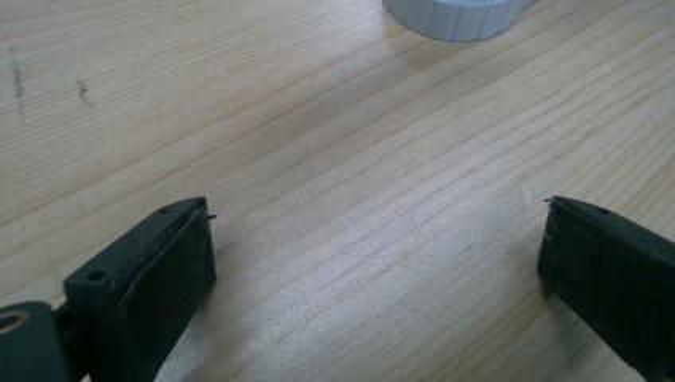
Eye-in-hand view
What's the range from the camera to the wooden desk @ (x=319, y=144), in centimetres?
Approx. 11.7 cm
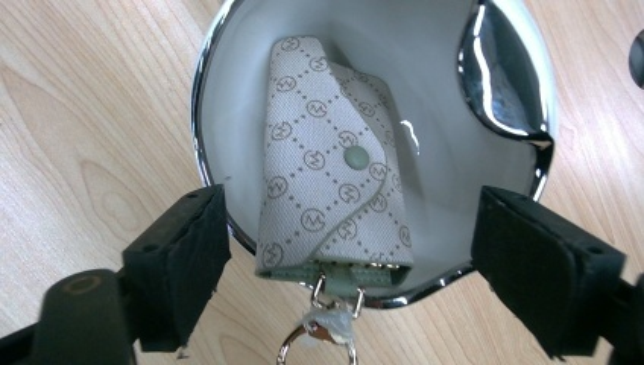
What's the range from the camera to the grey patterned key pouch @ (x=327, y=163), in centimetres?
Approx. 12.6 cm
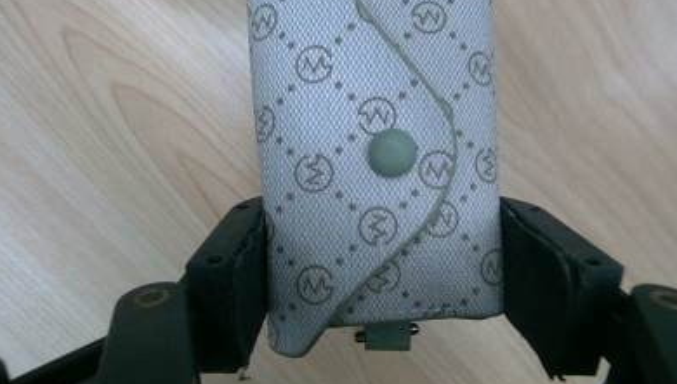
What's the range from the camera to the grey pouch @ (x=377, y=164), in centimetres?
Approx. 8.2 cm
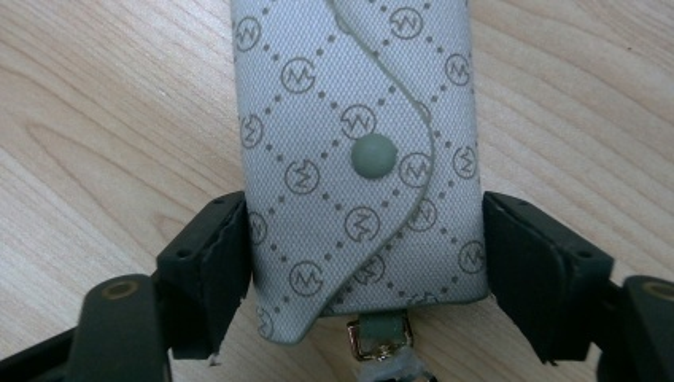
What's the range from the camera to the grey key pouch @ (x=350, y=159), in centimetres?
Approx. 7.4 cm
